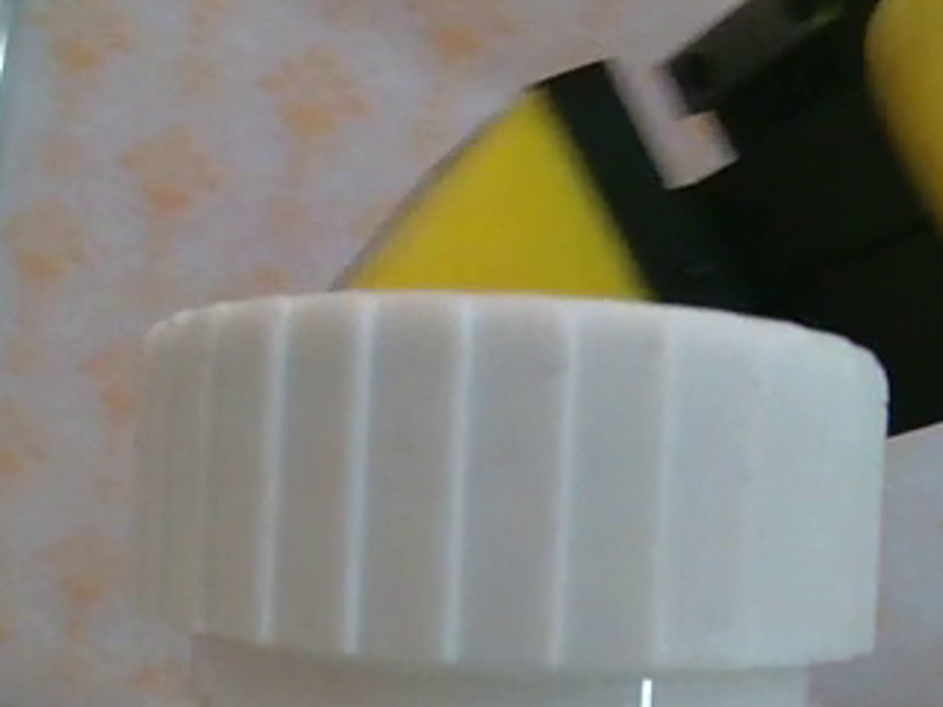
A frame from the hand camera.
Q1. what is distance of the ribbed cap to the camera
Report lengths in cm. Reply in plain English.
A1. About 4.6 cm from the camera.

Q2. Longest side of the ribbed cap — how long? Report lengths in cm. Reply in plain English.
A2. Estimated 3.6 cm.

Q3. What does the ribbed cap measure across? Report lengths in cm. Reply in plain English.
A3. I'd estimate 1.5 cm.

